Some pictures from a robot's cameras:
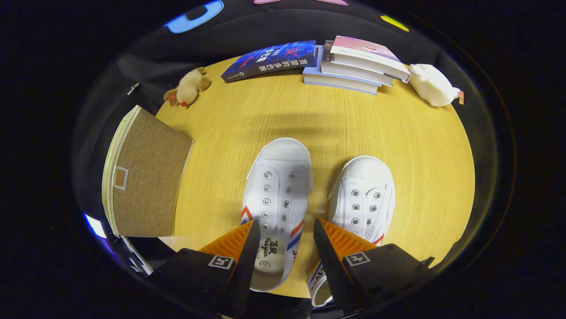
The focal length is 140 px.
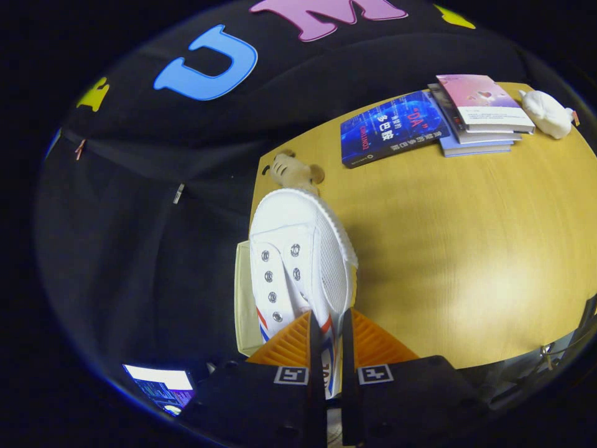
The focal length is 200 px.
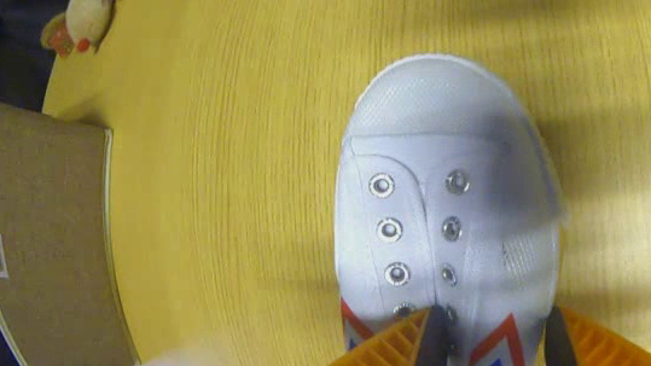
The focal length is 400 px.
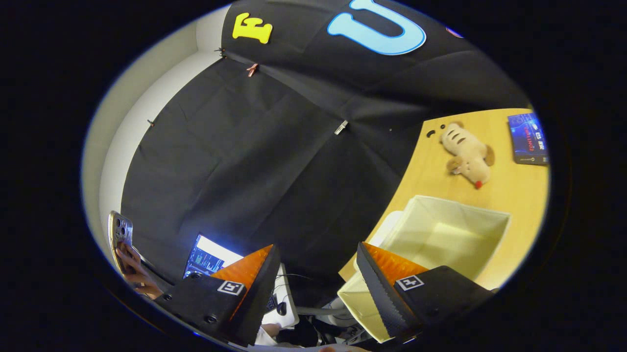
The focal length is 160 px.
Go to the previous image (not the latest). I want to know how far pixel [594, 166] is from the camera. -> 14.0 cm
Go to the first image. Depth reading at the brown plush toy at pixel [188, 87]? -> 31.8 cm
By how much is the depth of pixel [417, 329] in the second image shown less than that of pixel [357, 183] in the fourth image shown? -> 73.5 cm
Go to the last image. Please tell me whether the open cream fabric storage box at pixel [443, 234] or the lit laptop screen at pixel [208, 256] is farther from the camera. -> the lit laptop screen
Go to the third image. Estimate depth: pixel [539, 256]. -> 12.2 cm
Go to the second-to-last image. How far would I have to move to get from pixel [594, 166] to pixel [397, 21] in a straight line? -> 13.5 cm
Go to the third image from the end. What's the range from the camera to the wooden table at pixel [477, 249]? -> 24.7 cm
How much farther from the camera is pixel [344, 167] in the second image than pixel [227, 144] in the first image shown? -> 25.4 cm
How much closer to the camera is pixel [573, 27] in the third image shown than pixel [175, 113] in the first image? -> 21.8 cm
